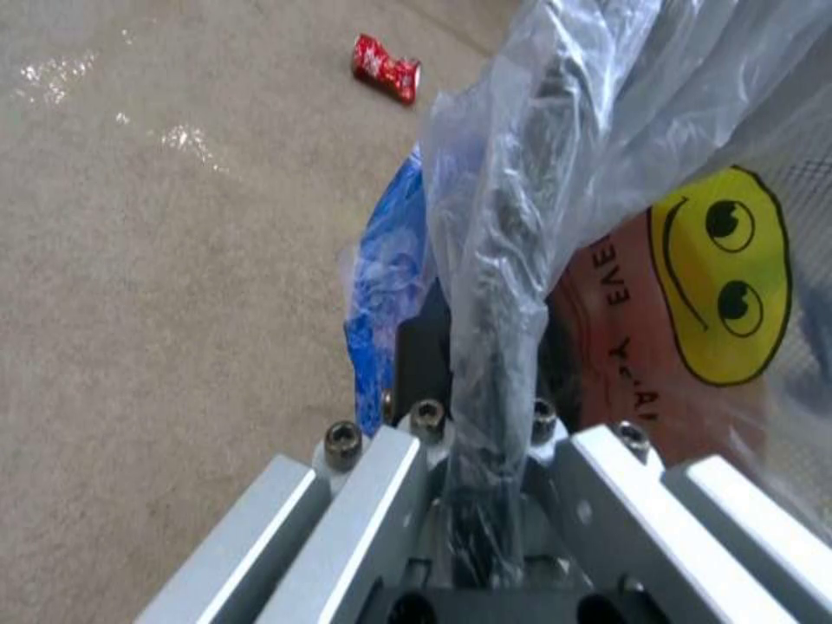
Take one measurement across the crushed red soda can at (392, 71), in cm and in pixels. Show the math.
Real size ≈ 12.0 cm
Edge pixels: (353, 52), (418, 85)
Size in pixels = √((418 - 353)² + (85 - 52)²) = 73 px
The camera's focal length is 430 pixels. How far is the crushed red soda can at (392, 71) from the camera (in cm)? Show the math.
Depth = focal length · real size / size in pixels = 430 · 12.0 / 73 = 70.7 cm
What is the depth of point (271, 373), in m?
0.44
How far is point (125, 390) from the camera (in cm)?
37.6
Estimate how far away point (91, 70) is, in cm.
54.0
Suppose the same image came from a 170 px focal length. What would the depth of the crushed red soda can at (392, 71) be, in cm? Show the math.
Depth = focal length · real size / size in pixels = 170 · 12.0 / 73 = 27.9 cm
